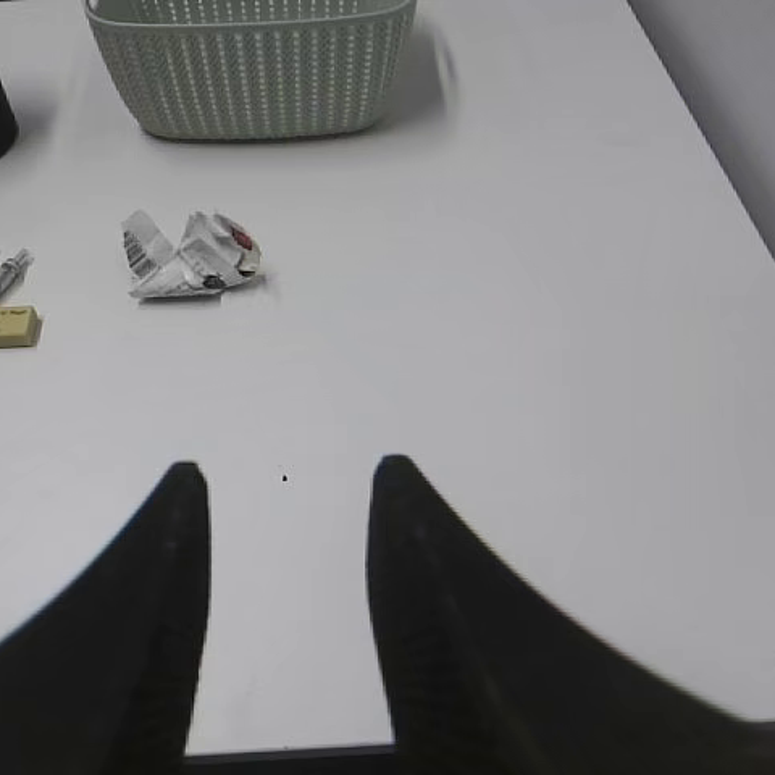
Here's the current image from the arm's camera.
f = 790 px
(1) The gripper needs to line up with the paper at pixel x=192, y=255; what side-to-side move does that take? I need it in inches. No need to be exact.
Solution: Left: 2 inches.
(2) Tell me whether the jaws would still fall short of the paper at pixel x=192, y=255 once pushed 23 inches along their axis.
Solution: No.
